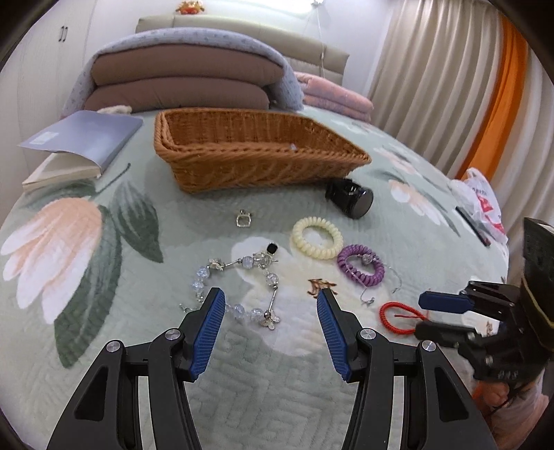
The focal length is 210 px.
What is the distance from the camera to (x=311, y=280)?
0.175 metres

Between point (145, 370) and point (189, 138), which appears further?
point (189, 138)

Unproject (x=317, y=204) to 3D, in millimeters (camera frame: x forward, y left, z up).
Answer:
(264, -56, 42)

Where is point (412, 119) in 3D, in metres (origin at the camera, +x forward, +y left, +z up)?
(1.437, -1.279, 1.079)

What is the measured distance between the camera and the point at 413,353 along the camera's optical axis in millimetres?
64

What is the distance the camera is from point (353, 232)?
24.1 centimetres

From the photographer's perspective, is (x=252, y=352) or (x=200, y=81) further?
(x=200, y=81)

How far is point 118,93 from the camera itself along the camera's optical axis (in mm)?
382

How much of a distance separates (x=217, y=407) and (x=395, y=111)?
2.336 meters

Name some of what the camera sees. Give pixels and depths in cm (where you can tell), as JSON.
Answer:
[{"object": "small gold brooch", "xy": [320, 287]}, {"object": "wicker basket", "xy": [256, 163], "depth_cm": 20.5}, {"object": "plastic bag", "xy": [481, 204]}, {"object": "purple coil band", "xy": [361, 269]}, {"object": "crystal bead bracelet", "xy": [239, 277]}, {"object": "small silver ring", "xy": [244, 219]}]

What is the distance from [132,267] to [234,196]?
0.135m

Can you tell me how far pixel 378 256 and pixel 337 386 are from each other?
0.153 meters

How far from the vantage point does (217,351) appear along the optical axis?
0.117 meters

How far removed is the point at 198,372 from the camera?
0.221ft

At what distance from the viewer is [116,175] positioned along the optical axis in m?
0.218

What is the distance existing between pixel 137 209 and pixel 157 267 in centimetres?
7.8

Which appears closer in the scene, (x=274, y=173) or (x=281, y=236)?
(x=281, y=236)

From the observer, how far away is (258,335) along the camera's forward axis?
13.1 cm
